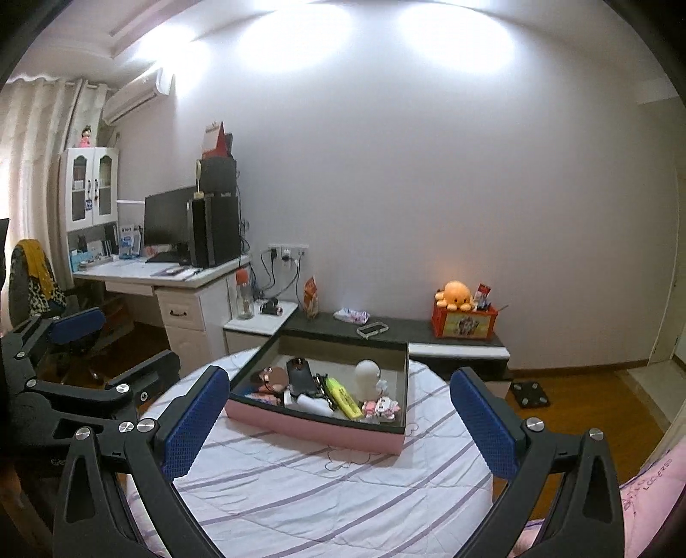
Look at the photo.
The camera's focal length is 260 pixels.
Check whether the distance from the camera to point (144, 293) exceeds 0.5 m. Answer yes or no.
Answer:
yes
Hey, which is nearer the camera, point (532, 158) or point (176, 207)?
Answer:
point (532, 158)
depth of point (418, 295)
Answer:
roughly 1.45 m
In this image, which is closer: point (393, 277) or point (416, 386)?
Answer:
point (416, 386)
